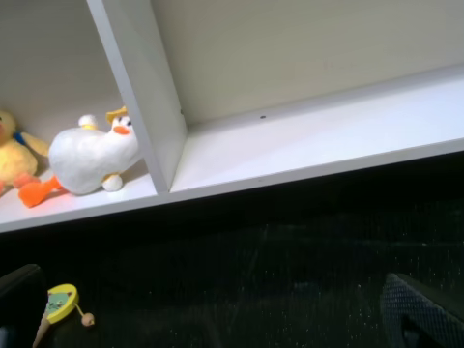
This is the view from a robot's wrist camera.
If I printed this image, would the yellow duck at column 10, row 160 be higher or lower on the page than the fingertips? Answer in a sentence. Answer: The yellow duck at column 10, row 160 is higher in the image.
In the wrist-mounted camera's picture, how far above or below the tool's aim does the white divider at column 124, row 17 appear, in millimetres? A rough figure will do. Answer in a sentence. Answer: Go 65 mm up.
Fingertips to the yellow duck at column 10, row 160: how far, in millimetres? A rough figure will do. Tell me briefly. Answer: Around 424 mm, I'd say.
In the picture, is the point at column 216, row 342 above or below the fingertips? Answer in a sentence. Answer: In the picture, the point at column 216, row 342 is below the fingertips.
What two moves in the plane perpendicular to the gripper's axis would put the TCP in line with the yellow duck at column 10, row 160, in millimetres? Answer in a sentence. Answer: It's 263 mm left and 112 mm down in the gripper's frame.
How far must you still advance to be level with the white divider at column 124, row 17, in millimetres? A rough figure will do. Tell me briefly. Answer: 258 mm in the pointing direction.
